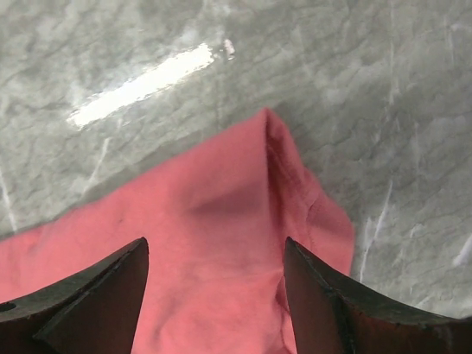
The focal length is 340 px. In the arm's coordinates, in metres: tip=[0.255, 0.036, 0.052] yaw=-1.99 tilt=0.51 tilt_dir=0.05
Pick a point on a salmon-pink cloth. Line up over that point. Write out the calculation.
Salmon-pink cloth: at (216, 211)
Spot straight below the gripper: (234, 212)
Offset right in the image ≈ -0.010 m
Offset up in the image ≈ 0.000 m
Image right, in the arm's axes = (cos(yaw), sin(yaw)) = (cos(-1.99), sin(-1.99)) = (-0.407, -0.913)
Image up, in the arm's axes = (-sin(yaw), cos(yaw)) = (0.913, -0.407)
Move = offset right * image right + offset up * image up = -0.010 * (-0.407, -0.913) + 0.000 * (0.913, -0.407) = (0.004, 0.009) m
Goal = tip + move = (0.255, 0.036) + (0.004, 0.009) = (0.259, 0.045) m
Distance to move = sqrt(0.004^2 + 0.009^2) = 0.010 m
Lined up before the move (within 0.02 m)? 0.010 < 0.02, so yes
